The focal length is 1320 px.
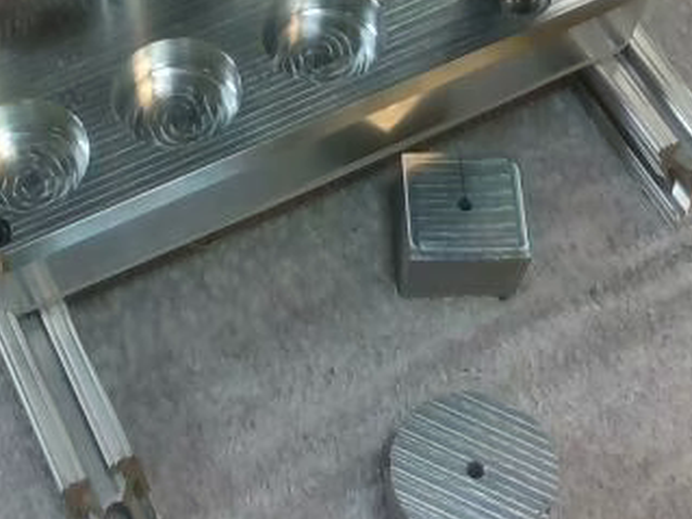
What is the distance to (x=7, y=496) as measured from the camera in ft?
1.341

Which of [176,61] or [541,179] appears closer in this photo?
[176,61]

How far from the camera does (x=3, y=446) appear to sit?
416 millimetres

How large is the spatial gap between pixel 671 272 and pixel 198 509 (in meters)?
0.176

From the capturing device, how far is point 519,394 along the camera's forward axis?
431 mm

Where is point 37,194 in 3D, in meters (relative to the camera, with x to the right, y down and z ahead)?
(-0.093, -0.020, 0.396)

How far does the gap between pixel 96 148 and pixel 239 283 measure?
0.238 feet

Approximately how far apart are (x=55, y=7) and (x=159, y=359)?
11.9 cm

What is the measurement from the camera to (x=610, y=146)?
474mm

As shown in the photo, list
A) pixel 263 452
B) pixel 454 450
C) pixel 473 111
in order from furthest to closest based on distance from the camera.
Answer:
1. pixel 473 111
2. pixel 263 452
3. pixel 454 450

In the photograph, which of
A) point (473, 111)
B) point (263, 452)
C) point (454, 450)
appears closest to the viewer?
point (454, 450)

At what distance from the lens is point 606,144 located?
1.556 ft

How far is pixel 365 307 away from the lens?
44.2 centimetres

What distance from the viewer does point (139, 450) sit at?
0.417m

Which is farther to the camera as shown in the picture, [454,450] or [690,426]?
[690,426]

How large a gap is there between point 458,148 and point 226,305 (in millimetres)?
101

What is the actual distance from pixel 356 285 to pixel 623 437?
0.322 feet

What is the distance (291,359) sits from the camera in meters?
0.433

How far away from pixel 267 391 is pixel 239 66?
0.345 feet

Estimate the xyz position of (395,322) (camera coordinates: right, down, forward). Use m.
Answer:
(0.017, 0.021, 0.440)

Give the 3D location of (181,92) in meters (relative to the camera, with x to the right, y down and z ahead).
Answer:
(-0.052, -0.053, 0.415)

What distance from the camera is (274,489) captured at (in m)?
0.413
